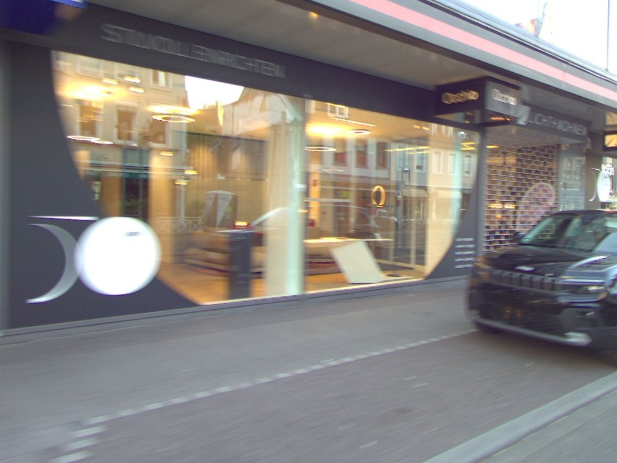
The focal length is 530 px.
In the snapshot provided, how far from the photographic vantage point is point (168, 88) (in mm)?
7551

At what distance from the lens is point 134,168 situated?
15.8 meters

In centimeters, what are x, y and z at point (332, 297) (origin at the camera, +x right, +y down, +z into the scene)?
(36, 97, 805)

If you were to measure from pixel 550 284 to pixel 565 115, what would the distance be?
23.7 ft

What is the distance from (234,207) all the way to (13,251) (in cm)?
772

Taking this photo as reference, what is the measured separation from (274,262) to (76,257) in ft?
10.1

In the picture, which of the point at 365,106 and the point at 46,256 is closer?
the point at 46,256

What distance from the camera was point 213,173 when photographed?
12495 mm

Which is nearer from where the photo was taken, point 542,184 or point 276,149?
point 276,149

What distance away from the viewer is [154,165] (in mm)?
12673

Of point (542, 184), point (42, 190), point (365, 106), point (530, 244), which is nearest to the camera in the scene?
point (42, 190)

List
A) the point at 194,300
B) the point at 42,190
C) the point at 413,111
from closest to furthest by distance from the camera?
the point at 42,190 → the point at 194,300 → the point at 413,111

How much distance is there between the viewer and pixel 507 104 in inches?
325

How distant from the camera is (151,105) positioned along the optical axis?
29.8 feet

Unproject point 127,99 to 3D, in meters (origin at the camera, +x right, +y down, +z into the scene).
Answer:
(-2.90, -2.04, 8.47)

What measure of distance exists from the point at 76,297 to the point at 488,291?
4424 mm

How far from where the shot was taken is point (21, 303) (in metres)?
5.36

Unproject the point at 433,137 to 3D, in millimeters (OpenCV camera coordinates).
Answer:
(2511, -1829, 10514)

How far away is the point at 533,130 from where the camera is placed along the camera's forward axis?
11233 mm

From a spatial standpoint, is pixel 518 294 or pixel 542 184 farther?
pixel 542 184

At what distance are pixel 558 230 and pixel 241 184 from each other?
7.74 m

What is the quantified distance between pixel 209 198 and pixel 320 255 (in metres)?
2.94

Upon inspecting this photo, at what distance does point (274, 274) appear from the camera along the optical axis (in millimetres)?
8066
